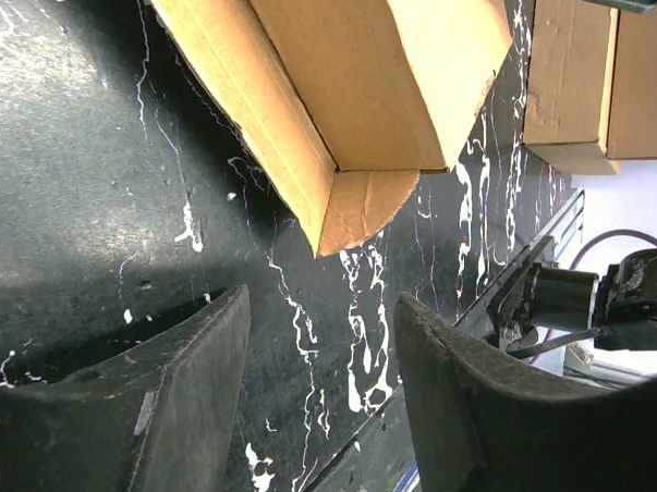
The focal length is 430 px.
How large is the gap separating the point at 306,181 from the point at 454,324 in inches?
8.15

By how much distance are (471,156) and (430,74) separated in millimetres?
183

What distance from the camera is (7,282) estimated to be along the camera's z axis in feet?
0.318

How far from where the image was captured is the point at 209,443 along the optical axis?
101 mm

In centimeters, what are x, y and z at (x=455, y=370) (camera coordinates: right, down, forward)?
(2.4, 2.4, 8.1)

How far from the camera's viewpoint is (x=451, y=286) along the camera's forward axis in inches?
11.81

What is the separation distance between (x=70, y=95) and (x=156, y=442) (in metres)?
0.085

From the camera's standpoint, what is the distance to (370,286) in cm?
21.9

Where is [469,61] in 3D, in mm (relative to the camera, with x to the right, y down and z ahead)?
(52, -69, 159)

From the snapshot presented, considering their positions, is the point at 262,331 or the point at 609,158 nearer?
the point at 262,331

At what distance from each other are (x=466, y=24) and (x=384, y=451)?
0.737 feet

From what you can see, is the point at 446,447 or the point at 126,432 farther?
the point at 446,447

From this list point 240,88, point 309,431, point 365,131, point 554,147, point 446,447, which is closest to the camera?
point 446,447

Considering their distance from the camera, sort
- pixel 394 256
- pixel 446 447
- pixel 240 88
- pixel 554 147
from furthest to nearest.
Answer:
1. pixel 554 147
2. pixel 394 256
3. pixel 240 88
4. pixel 446 447

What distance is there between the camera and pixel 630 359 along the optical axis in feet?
2.192

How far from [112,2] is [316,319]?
13.3 centimetres

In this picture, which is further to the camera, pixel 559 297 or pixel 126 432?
pixel 559 297

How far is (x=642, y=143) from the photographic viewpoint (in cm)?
38.1

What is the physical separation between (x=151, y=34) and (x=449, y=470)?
13.1 cm

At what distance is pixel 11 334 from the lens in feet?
0.324

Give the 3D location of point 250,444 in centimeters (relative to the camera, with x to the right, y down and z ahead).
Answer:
(-3.0, 7.6, 16.3)

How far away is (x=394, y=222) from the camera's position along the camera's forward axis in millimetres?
231

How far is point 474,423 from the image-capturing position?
0.227 feet
